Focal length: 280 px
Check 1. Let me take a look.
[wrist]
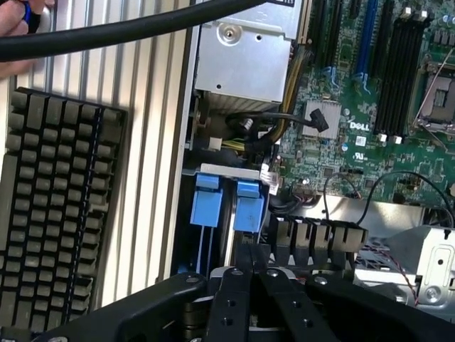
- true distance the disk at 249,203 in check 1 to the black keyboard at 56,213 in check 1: 246 millimeters.
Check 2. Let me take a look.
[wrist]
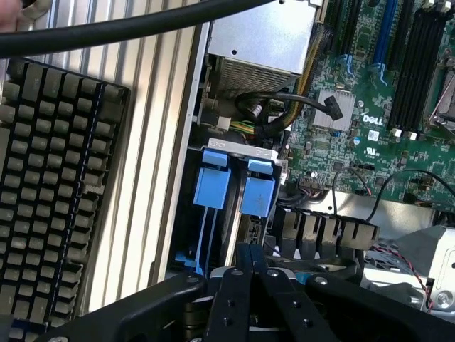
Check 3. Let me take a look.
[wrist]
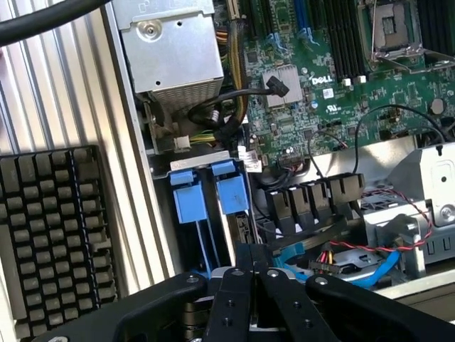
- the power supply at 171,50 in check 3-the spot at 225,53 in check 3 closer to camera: The power supply at 171,50 in check 3.
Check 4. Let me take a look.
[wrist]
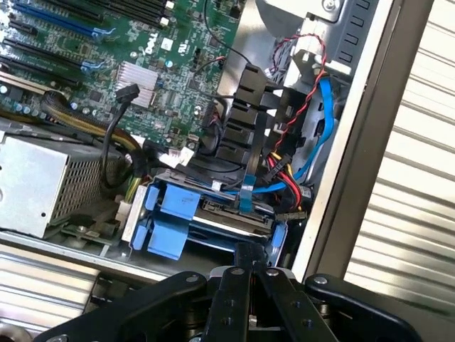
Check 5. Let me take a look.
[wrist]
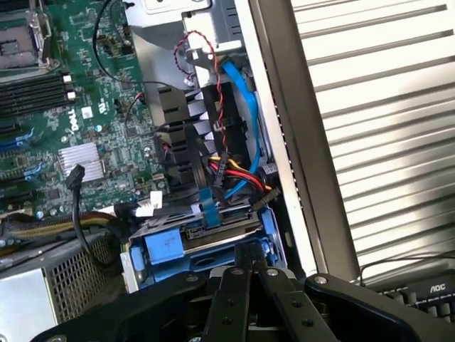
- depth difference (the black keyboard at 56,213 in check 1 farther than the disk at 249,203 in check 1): 112 millimeters.
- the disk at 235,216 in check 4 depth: 229 millimeters.
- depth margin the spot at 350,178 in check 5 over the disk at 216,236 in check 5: 179 millimeters.
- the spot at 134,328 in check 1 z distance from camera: 83 millimeters.
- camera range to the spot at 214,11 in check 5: 284 millimeters.
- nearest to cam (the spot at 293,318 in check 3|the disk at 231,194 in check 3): The spot at 293,318 in check 3.
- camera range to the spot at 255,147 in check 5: 259 millimeters.
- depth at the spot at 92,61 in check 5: 350 millimeters.
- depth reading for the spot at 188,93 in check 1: 188 millimeters.
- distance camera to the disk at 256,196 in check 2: 197 millimeters.
